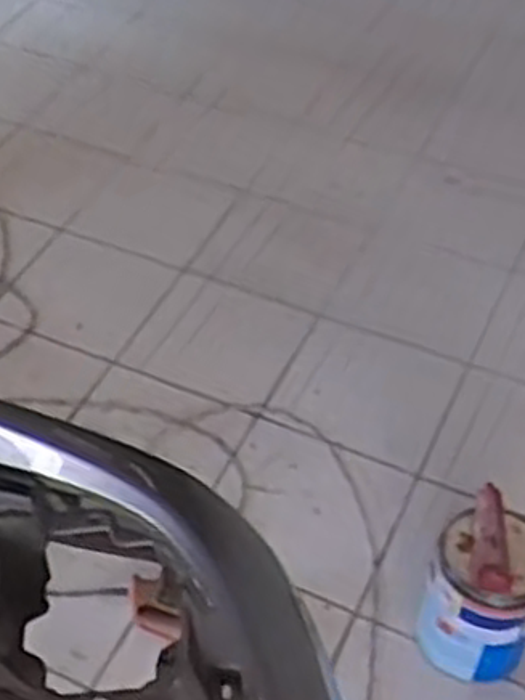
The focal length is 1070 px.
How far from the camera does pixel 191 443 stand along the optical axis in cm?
200.7

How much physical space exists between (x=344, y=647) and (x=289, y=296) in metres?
0.901

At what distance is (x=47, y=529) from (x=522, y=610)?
2.994 feet

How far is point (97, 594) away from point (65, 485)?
3.092ft

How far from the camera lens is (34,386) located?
2084 mm

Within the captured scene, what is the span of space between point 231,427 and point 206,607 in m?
1.195

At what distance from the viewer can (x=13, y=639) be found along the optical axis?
78.8 cm

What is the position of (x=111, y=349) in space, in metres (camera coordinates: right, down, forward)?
(-0.335, -0.001, 2.356)

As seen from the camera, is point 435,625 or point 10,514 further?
point 435,625

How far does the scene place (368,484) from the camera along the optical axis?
196.9 cm

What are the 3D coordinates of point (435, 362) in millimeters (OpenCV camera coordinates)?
(348, 25, 2217)

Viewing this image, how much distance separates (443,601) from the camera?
1611 mm

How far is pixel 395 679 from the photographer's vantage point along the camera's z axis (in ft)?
5.600

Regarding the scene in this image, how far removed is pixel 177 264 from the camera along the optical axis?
2468mm

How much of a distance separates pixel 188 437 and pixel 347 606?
44.7 cm

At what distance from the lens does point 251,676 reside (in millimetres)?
834

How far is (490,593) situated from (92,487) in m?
0.876

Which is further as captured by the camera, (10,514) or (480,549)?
(480,549)

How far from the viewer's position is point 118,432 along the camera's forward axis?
6.625 ft

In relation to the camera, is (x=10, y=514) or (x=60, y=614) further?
(x=60, y=614)

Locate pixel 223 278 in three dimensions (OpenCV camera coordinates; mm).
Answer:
(-88, -160, 2416)
